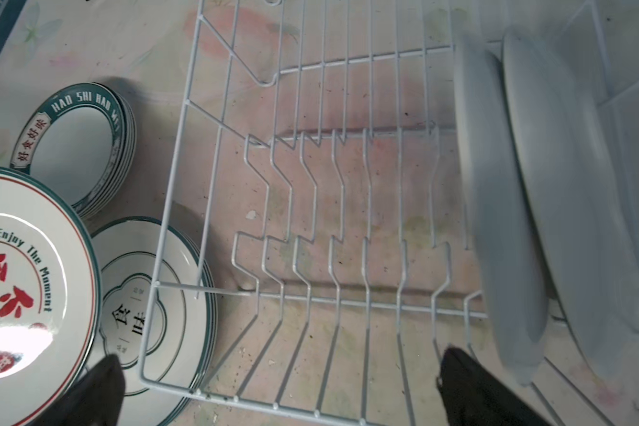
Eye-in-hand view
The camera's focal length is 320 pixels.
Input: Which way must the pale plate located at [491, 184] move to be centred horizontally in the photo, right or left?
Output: Left.
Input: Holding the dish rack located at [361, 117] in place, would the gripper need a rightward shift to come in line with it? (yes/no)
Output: Yes.
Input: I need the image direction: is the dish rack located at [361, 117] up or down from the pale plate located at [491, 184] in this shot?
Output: Up.
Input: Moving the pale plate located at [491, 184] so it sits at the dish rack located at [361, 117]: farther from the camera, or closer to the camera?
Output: Farther.
